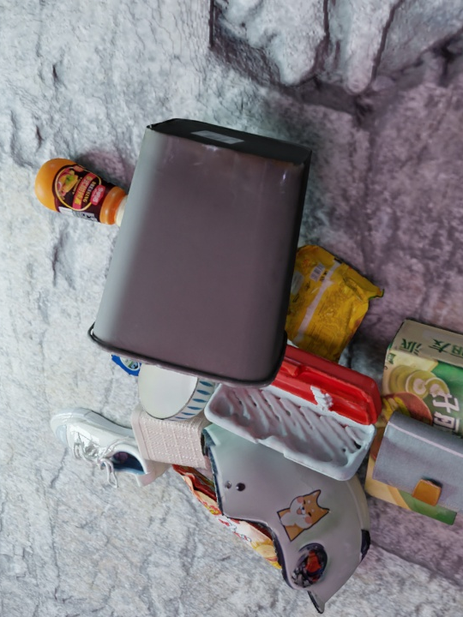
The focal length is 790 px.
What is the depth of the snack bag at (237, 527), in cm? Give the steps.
Edges: (173, 466), (278, 560)
True span: about 20.4 cm
Span in pixels = sqrt((278 - 173)^2 + (560 - 466)^2) = 141 px
Depth = focal length * true span / span in pixels = 790 * 20.4 / 141 = 114.3 cm
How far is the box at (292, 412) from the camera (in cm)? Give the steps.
Edges: (216, 389), (366, 454)
True span: about 18.5 cm
Span in pixels = sqrt((366 - 216)^2 + (454 - 389)^2) = 163 px
Depth = focal length * true span / span in pixels = 790 * 18.5 / 163 = 89.7 cm
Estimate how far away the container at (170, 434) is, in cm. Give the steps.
Edges: (132, 412), (208, 423)
True span: about 11.0 cm
Span in pixels = sqrt((208 - 132)^2 + (423 - 412)^2) = 77 px
Depth = focal length * true span / span in pixels = 790 * 11.0 / 77 = 112.9 cm
